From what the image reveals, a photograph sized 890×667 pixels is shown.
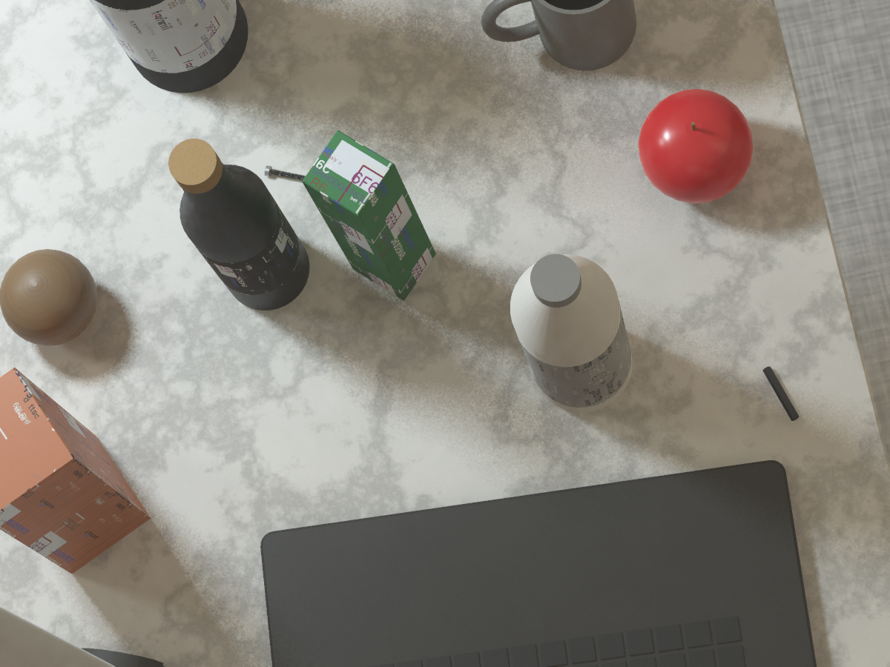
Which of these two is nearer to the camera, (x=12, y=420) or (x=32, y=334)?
(x=12, y=420)

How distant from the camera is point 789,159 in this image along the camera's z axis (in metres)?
1.742

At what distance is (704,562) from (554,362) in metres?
0.183

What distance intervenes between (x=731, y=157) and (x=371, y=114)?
26.7 centimetres

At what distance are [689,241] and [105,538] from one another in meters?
0.444

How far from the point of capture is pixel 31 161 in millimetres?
1816

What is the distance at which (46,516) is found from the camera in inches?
63.26

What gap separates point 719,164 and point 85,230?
452 mm

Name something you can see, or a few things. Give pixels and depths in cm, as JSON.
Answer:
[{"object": "ball", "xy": [48, 297], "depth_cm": 171.9}, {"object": "box", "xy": [370, 214], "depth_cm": 158.6}]

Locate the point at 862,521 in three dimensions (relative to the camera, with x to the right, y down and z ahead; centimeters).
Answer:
(27.5, 12.4, 167.1)

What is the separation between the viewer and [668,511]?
5.504 feet

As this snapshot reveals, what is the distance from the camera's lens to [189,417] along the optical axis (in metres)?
1.751

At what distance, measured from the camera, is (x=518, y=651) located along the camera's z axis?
1.666 metres

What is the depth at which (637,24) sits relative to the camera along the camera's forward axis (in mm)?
1783

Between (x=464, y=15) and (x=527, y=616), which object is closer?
(x=527, y=616)

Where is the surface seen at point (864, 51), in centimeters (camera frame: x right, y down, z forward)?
(44.4, -29.9, 269.4)

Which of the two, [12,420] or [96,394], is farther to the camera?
[96,394]

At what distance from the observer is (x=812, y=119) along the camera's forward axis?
268.1 centimetres
